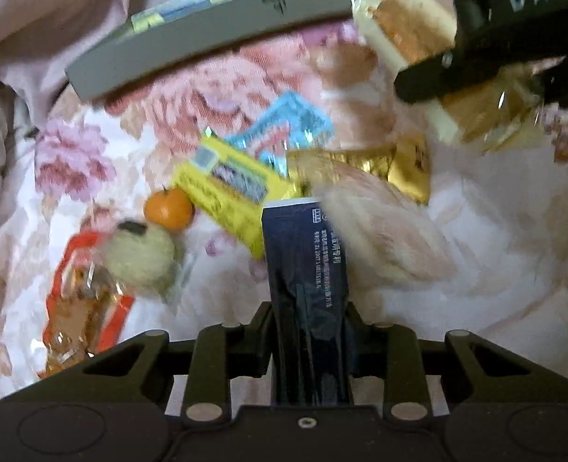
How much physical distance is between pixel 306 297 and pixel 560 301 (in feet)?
0.490

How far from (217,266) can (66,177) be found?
0.605ft

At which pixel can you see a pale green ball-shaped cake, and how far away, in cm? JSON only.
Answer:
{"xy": [142, 258], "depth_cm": 20.4}

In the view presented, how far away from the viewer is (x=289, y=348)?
124 millimetres

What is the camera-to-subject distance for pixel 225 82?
0.268m

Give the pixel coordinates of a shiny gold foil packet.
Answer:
[378, 167]

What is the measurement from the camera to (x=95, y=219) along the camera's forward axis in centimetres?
26.9

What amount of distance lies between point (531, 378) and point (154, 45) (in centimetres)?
29.0

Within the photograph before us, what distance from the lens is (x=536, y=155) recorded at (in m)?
0.216

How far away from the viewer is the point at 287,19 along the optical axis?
23.7cm

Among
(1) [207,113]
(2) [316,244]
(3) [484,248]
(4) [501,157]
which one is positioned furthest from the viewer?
(1) [207,113]

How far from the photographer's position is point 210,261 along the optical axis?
0.736ft

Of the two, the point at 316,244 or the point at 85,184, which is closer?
the point at 316,244

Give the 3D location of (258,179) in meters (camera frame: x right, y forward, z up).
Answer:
(-0.017, 0.229, 0.034)

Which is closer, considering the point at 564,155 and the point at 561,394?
the point at 561,394

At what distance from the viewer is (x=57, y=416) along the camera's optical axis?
0.051 meters

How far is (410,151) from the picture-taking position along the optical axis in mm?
229

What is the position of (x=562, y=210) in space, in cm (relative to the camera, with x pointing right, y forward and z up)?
(19.0, 18.3, 1.4)

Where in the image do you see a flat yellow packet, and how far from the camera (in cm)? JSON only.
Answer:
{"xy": [233, 190], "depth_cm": 23.4}

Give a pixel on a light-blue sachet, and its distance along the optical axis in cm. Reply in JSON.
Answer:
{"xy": [292, 129], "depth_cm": 25.6}

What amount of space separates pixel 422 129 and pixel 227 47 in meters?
0.173

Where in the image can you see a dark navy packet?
[304, 260]
